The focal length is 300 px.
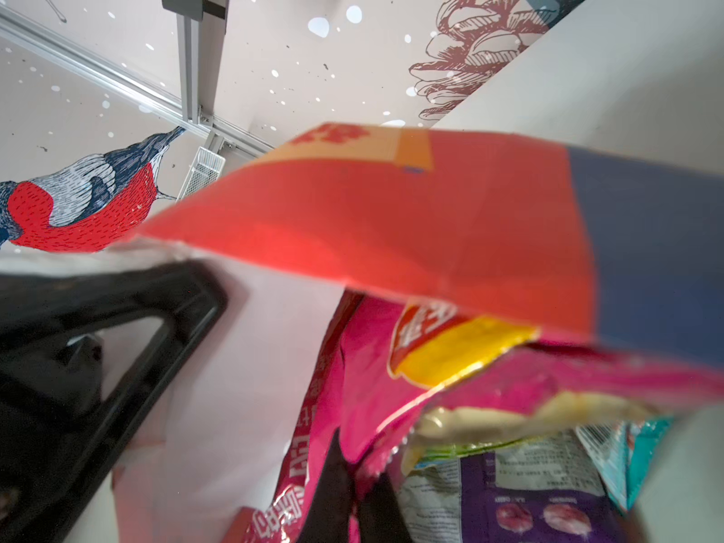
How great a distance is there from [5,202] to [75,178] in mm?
111

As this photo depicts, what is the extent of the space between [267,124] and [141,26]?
10.01 inches

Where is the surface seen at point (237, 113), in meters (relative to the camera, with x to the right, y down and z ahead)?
(-0.279, -0.332, 0.670)

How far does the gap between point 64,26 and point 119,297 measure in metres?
0.820

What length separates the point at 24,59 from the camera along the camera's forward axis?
565 millimetres

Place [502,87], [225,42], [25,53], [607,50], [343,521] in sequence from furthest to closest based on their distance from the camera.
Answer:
[25,53]
[225,42]
[502,87]
[607,50]
[343,521]

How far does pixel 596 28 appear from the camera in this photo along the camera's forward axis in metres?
0.312

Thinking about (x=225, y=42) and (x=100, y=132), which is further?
(x=100, y=132)

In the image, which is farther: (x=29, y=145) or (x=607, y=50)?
(x=29, y=145)

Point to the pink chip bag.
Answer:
(344, 376)

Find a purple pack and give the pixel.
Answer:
(532,498)

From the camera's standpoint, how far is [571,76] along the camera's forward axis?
0.321 meters

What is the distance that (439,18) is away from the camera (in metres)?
0.408

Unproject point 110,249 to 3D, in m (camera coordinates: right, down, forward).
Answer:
(-0.060, -0.005, 0.071)

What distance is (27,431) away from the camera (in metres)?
0.076

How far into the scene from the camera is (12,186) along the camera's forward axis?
21.37 inches

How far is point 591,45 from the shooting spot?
0.311m

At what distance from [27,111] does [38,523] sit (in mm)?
822

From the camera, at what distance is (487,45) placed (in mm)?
422
